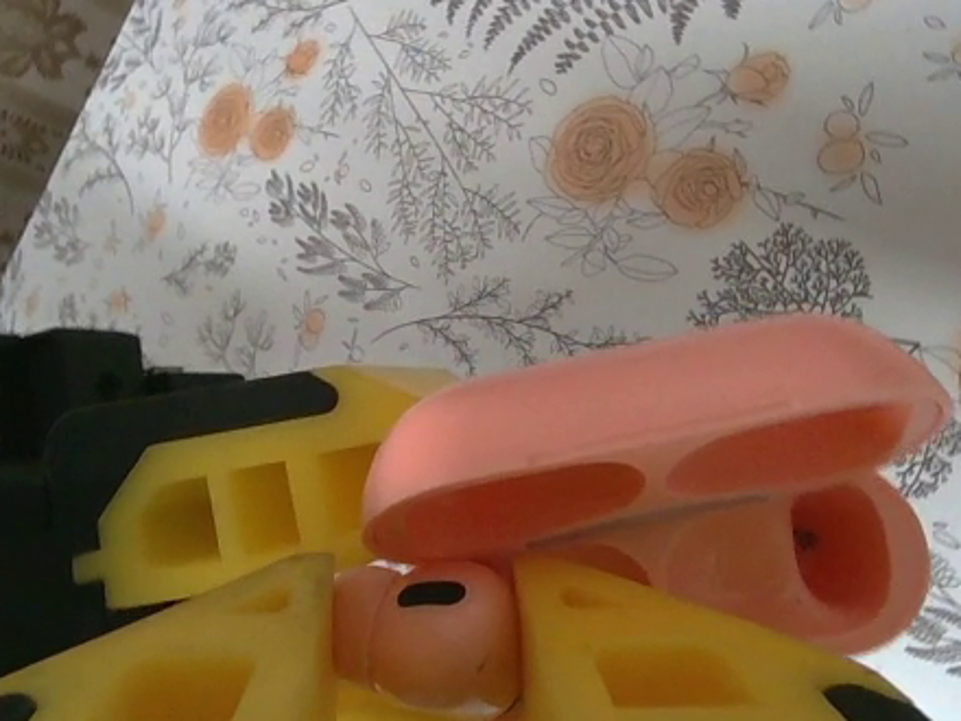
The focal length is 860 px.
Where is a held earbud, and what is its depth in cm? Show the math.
Location: (426, 634)
Opposite edges: (426, 564), (426, 711)
Size in the image = 711 − 564 = 147 px
Physical size ≈ 1.4 cm
Depth = focal length × physical size / size in the image = 860 × 1.4 / 147 = 8.2 cm
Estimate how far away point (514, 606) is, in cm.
8.2
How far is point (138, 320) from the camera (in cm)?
44.1
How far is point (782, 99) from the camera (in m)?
0.266
